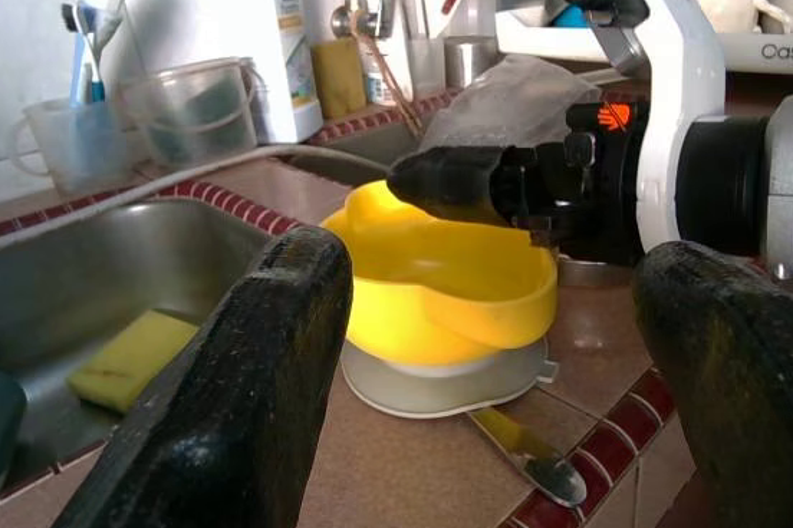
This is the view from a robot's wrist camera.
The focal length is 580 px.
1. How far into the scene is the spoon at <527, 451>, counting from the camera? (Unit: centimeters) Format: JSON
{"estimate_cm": 21.0}
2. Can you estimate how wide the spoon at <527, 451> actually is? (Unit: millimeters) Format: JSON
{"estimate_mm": 14}
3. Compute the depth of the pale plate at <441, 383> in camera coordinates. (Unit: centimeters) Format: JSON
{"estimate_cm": 23.7}
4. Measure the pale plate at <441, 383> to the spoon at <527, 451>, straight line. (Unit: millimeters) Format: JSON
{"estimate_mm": 45}
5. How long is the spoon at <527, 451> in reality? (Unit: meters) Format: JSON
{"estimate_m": 0.051}
